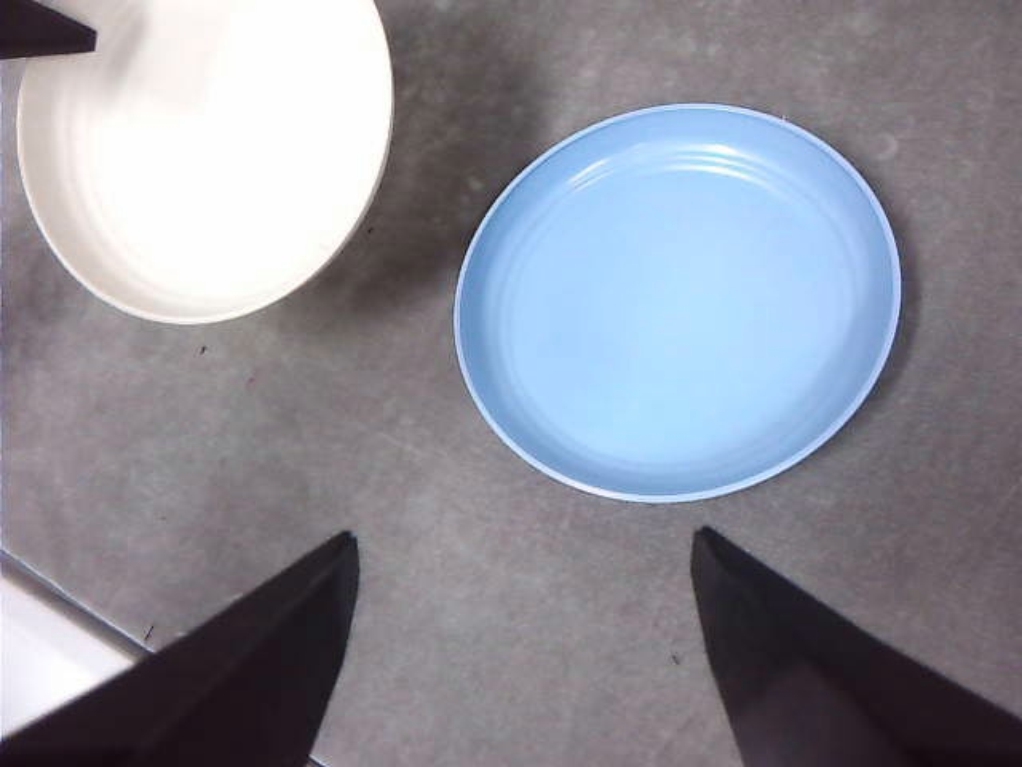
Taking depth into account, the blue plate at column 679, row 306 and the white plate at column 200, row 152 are 25.2cm apart.
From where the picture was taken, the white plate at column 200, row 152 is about 36.5cm away.
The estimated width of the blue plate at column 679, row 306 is 20.1cm.
